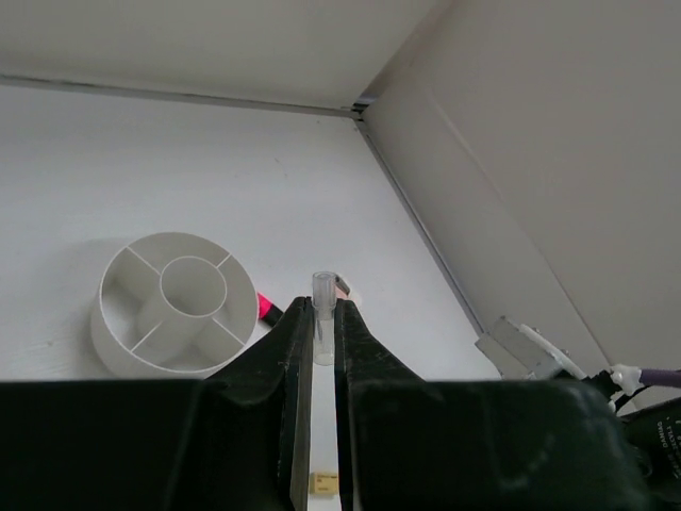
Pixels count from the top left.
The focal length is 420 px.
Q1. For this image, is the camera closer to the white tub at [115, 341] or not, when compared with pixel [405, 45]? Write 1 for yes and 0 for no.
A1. 1

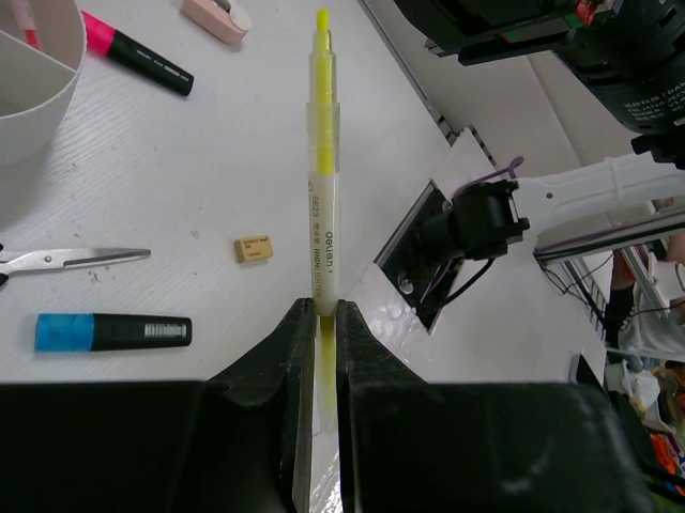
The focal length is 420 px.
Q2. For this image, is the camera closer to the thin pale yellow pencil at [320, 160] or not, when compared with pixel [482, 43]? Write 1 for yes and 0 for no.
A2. 1

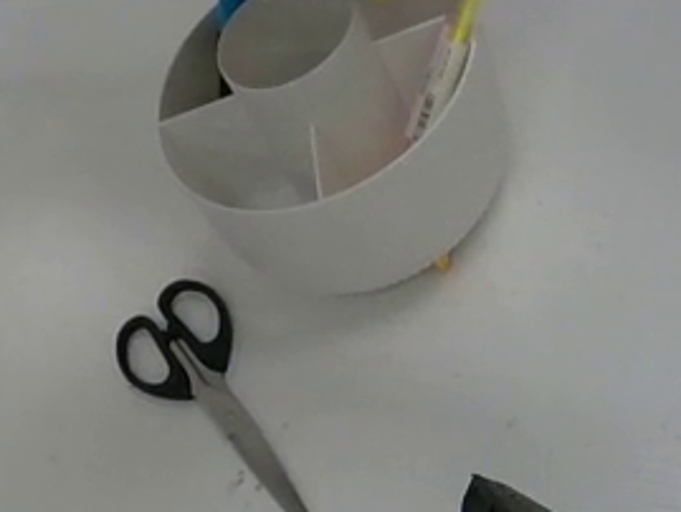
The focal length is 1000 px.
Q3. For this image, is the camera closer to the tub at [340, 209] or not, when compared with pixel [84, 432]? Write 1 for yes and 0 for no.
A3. 1

